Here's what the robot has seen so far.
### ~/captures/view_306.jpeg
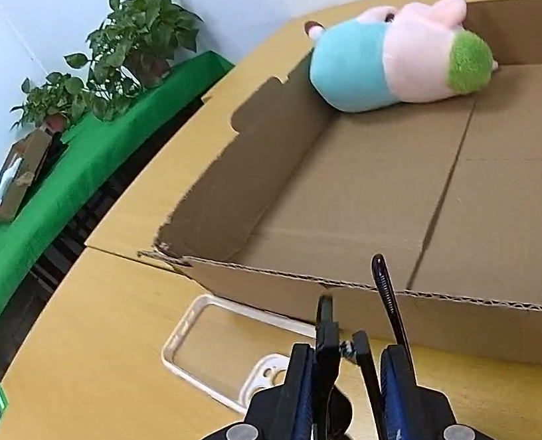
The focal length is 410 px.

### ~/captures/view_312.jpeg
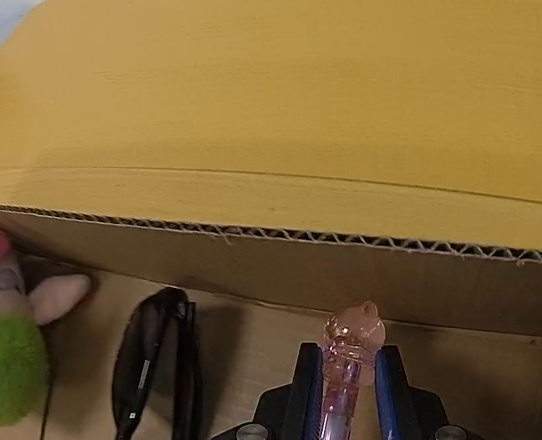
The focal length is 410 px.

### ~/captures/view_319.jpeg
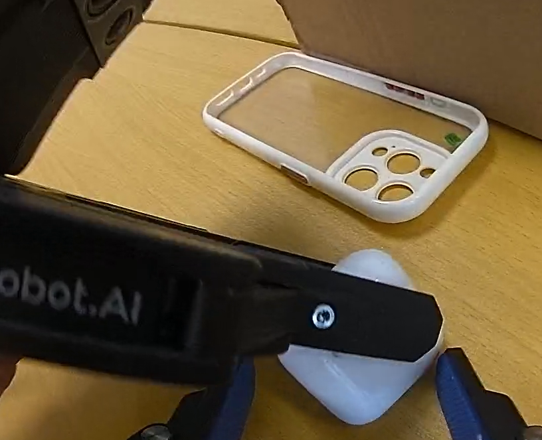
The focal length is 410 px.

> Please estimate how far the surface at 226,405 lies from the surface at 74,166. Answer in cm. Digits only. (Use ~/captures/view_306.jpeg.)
105.1
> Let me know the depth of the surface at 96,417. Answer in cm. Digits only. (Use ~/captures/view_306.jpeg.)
33.1
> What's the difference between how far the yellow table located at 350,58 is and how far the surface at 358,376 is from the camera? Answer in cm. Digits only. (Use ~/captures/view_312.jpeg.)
12.6
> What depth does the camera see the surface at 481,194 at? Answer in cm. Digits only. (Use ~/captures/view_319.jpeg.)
14.4
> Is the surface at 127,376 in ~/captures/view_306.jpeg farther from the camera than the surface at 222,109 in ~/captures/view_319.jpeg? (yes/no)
yes
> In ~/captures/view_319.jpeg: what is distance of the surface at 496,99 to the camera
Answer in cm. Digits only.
15.2
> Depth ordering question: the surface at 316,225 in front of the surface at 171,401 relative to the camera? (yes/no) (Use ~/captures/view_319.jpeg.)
no
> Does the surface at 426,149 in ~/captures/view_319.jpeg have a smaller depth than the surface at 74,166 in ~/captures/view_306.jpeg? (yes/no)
yes
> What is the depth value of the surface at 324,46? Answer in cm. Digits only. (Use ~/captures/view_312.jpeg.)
25.7
